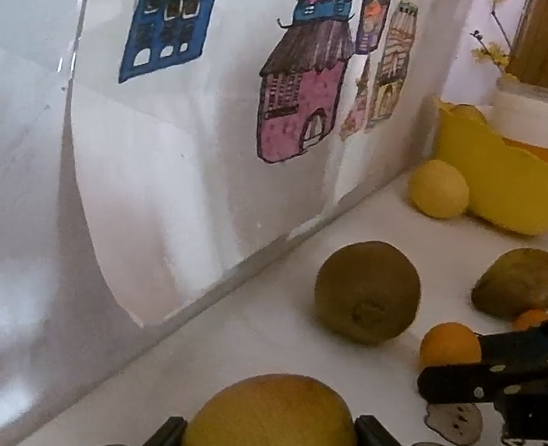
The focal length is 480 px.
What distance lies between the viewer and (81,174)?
0.129 meters

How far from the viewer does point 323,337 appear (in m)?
0.242

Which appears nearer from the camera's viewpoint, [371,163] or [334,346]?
[334,346]

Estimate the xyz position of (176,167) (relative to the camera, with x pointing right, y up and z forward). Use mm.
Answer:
(-33, 20, 163)

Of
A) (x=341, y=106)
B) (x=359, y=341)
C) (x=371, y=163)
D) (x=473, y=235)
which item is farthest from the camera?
(x=473, y=235)

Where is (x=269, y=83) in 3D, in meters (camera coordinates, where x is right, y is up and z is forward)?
(-0.002, 0.061, 0.201)

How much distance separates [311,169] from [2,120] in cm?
18.4

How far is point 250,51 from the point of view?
0.590ft

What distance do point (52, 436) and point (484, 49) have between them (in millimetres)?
568

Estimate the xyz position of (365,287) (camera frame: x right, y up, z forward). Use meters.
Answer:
(0.045, -0.031, 0.227)

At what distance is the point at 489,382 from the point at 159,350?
0.145 metres

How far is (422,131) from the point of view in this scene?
0.528 m

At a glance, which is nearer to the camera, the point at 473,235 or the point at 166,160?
the point at 166,160

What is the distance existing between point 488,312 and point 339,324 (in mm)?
145

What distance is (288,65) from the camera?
0.682 feet

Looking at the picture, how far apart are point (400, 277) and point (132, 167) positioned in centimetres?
14.9

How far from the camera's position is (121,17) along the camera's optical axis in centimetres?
12.2

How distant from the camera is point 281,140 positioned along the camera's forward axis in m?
0.229

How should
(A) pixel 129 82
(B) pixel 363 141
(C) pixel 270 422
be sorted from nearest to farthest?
1. (C) pixel 270 422
2. (A) pixel 129 82
3. (B) pixel 363 141

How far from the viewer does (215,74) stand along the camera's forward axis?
0.168 meters

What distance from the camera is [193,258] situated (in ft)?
0.573

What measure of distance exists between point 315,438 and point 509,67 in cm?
60.7
